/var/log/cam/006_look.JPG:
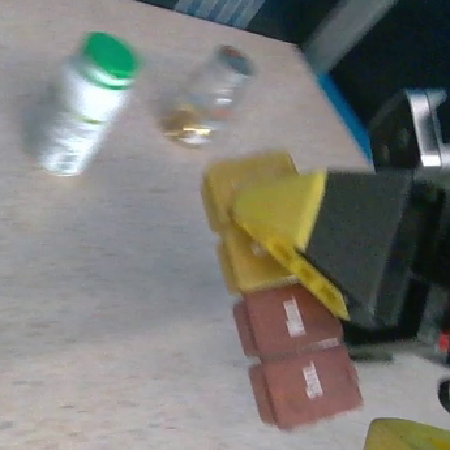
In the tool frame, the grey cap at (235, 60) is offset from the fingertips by 58 mm right, 24 mm up and 414 mm forward.
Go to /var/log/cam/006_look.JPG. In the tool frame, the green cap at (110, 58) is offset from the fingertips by 40 mm left, 38 mm up and 288 mm forward.
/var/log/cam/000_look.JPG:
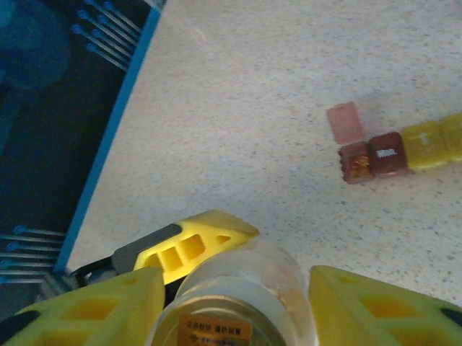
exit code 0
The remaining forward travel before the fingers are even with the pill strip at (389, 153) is 171 mm.
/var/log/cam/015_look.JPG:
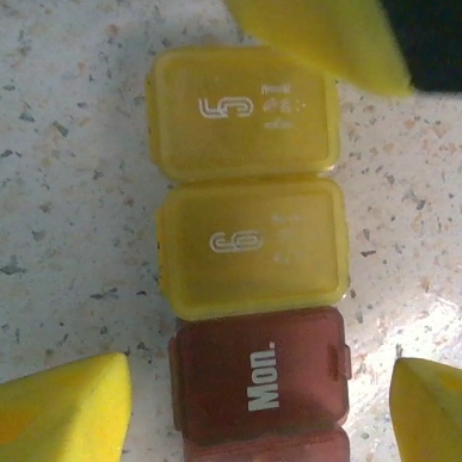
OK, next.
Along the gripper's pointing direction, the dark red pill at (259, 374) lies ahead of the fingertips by 7 mm.
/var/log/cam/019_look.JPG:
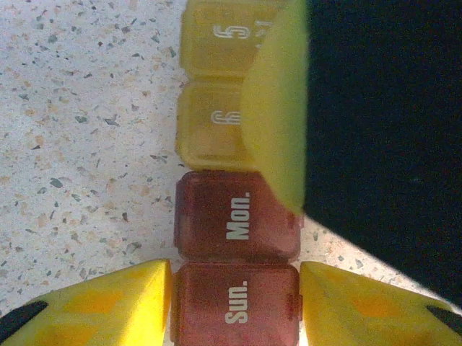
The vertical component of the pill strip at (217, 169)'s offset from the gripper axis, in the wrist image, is 34 mm up.
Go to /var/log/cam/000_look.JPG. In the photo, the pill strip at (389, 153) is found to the right of the gripper.
